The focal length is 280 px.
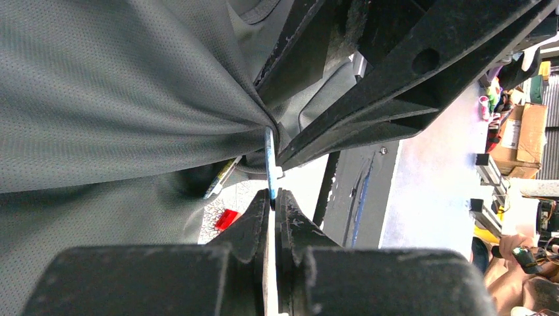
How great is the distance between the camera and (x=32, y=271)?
0.413ft

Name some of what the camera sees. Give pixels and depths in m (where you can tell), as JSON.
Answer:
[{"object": "brooch", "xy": [269, 158]}, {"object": "shirt", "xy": [99, 99], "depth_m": 0.137}]

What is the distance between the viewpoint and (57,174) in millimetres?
125

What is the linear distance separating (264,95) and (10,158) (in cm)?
11.4

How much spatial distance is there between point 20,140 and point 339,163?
0.825 feet

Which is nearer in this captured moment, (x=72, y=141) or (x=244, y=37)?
(x=72, y=141)

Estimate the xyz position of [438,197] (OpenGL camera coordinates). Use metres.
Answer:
(0.280, -0.066, -0.502)

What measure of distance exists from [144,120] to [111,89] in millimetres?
22

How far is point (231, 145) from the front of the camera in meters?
0.156

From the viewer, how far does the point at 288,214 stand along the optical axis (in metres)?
0.103

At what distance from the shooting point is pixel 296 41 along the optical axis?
4.75 inches

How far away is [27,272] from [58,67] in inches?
3.70

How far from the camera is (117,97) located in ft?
0.458

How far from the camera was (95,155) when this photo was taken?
135 millimetres

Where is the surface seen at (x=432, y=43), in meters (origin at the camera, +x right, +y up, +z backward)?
(0.048, 0.037, -0.088)

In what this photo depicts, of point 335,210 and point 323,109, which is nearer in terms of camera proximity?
point 323,109

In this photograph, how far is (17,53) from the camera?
0.123m
